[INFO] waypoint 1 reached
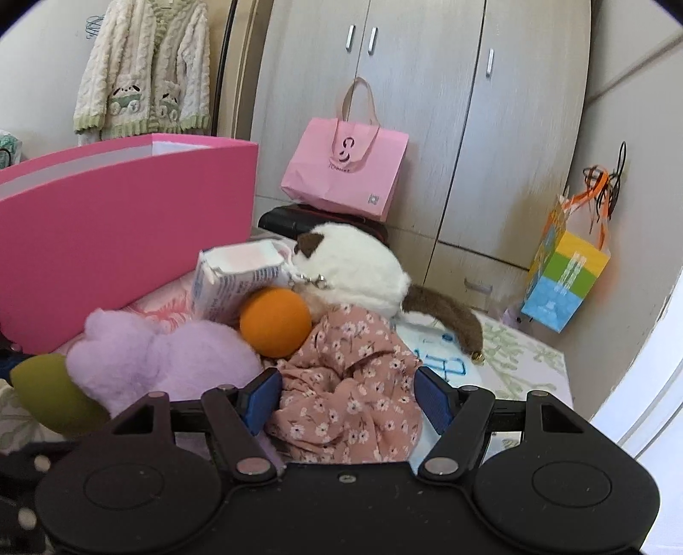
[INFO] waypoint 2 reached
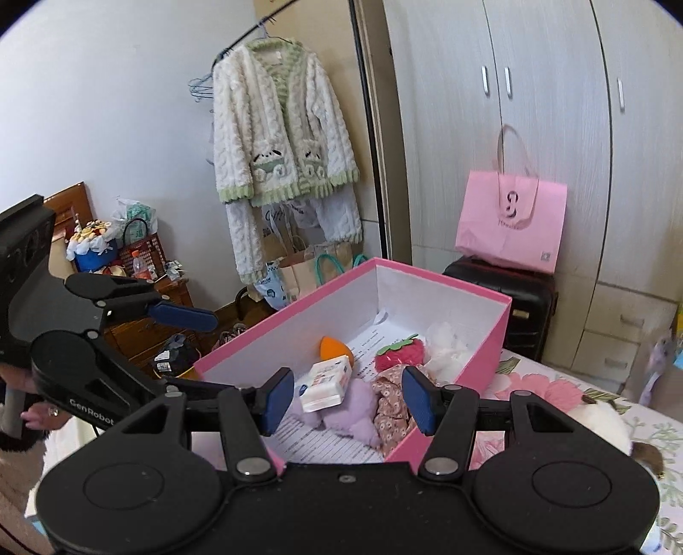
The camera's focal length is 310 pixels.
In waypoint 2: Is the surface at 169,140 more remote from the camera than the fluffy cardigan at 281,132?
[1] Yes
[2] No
1
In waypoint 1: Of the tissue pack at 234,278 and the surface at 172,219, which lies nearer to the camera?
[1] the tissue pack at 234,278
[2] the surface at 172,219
1
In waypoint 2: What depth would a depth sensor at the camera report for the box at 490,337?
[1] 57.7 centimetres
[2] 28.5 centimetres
2
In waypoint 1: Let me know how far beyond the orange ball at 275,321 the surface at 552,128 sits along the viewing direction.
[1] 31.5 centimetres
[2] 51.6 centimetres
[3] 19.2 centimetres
2
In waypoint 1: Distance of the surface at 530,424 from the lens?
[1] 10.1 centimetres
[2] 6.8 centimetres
2
